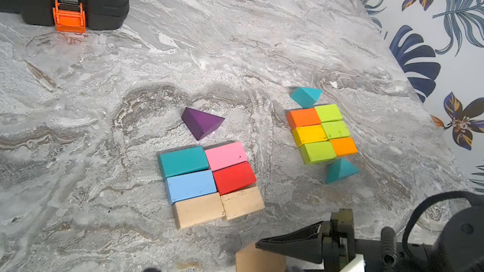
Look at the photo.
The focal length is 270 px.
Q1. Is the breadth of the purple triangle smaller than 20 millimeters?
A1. no

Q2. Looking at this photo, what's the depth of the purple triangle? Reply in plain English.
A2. Looks like 382 millimeters.

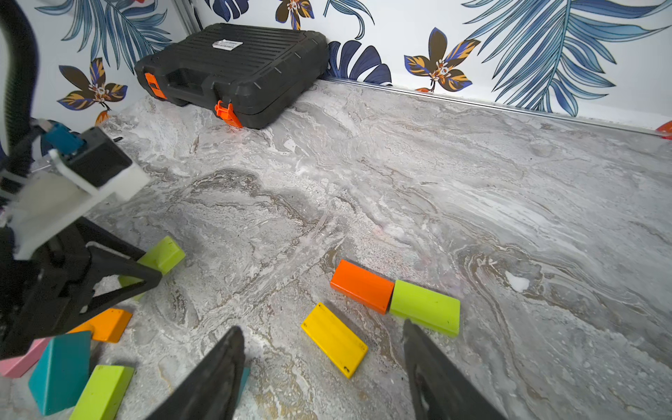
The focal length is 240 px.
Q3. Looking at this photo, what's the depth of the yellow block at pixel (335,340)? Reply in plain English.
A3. Looks like 215 millimeters.

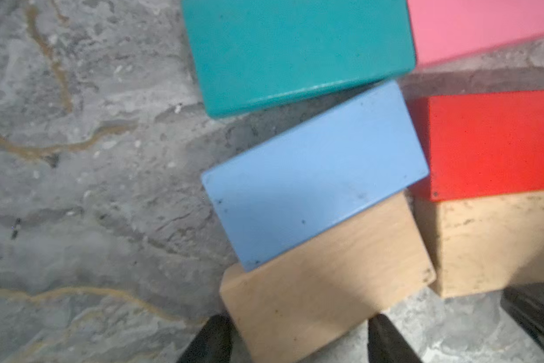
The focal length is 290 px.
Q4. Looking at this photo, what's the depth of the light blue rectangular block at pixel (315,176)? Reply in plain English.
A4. Looks like 82 millimeters.

